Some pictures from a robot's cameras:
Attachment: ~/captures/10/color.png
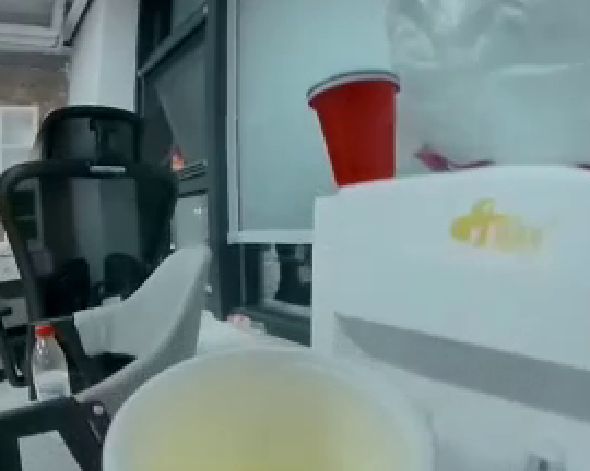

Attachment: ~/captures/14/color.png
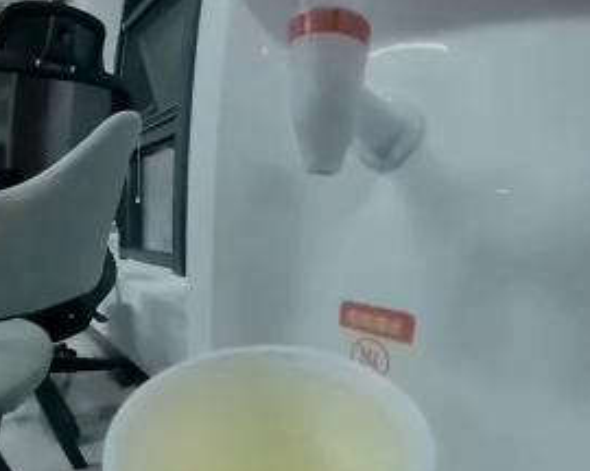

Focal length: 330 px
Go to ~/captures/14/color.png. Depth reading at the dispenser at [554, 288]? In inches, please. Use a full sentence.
The dispenser at [554, 288] sits 3.7 inches from the camera.
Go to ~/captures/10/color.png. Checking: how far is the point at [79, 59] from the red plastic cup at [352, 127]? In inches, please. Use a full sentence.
A straight line from the point at [79, 59] to the red plastic cup at [352, 127] would be 116.6 inches long.
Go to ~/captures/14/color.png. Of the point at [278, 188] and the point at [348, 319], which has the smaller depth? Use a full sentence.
Of the point at [278, 188] and the point at [348, 319], the one in front from the camera's view is the point at [348, 319].
